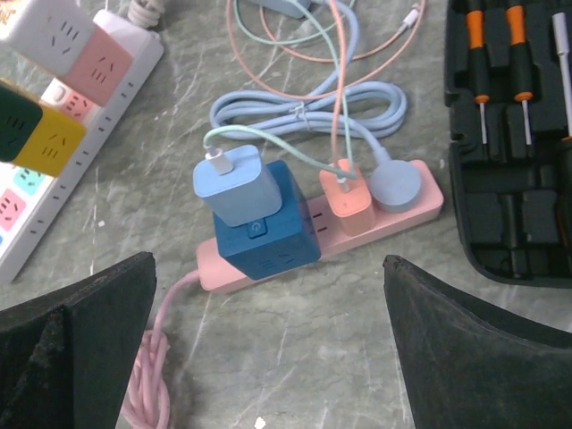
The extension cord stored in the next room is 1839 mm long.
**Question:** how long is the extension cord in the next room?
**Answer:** 1839 mm

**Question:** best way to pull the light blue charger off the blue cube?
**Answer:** Grip its body, not the cable.

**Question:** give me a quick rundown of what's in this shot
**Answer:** A gripper's dark fingers reach over a grey speckled surface holding two power strips loaded with plugs and adapters, some loose cables, and a black case of screwdrivers.

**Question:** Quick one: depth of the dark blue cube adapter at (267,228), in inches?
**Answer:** 9.9 inches

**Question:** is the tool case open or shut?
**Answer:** It's open, with the tools showing.

